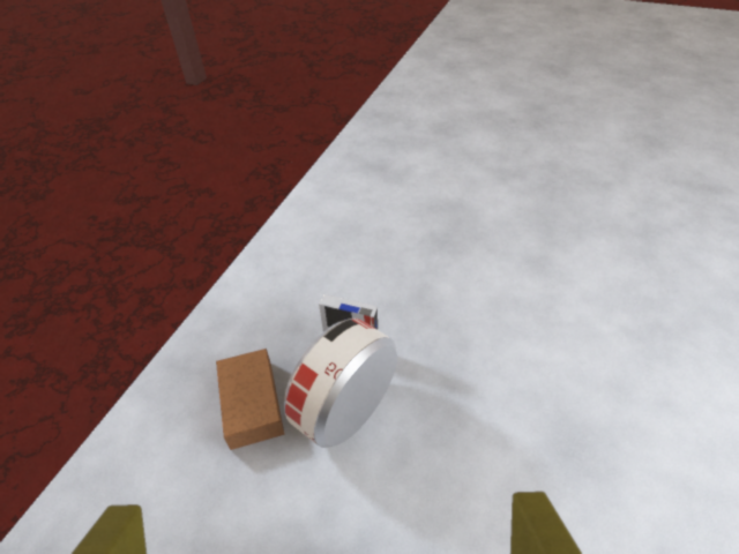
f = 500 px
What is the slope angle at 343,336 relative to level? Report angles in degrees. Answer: 11°
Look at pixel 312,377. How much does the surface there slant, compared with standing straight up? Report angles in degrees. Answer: 55°
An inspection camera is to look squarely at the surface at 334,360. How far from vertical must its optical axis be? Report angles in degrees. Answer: 13°
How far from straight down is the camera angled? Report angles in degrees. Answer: 43°
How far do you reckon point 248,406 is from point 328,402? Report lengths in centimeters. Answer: 8.5 cm
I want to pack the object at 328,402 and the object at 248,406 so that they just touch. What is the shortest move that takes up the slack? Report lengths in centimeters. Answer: 1.1 cm
